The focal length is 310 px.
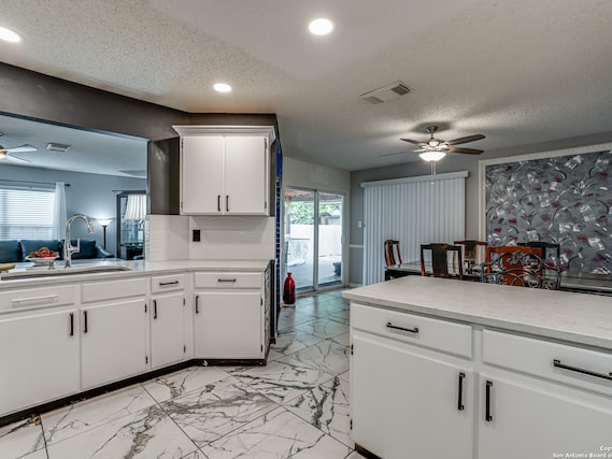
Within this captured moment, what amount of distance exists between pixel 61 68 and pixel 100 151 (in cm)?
297

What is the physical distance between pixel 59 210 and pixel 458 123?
7.46 meters

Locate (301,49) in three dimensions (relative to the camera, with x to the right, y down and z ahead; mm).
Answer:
(-30, -1193, 2064)

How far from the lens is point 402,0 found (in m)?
1.61

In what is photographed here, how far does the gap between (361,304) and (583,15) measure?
202 centimetres

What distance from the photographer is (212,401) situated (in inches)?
85.0

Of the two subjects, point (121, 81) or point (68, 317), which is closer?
point (68, 317)

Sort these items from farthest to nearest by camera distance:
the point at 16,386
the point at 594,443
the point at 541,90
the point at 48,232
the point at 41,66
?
the point at 48,232, the point at 541,90, the point at 41,66, the point at 16,386, the point at 594,443

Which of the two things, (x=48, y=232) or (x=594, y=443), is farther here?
(x=48, y=232)

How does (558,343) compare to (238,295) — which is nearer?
(558,343)

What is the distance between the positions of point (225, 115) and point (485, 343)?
9.73 feet

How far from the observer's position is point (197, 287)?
265cm

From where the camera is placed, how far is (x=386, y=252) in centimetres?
426

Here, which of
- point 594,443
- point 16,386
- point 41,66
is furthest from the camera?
point 41,66

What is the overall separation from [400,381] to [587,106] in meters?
3.40

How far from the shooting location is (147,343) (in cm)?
241

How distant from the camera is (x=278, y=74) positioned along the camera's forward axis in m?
2.40

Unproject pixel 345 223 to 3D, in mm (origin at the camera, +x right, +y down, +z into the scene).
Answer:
(832, -134, 6538)

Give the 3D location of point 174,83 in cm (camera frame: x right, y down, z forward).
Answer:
(-107, -120, 252)

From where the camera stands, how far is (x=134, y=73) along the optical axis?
2.36 m

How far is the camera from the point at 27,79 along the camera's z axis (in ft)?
7.57

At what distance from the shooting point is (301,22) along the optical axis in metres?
1.79

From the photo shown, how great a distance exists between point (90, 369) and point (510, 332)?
2.55 m
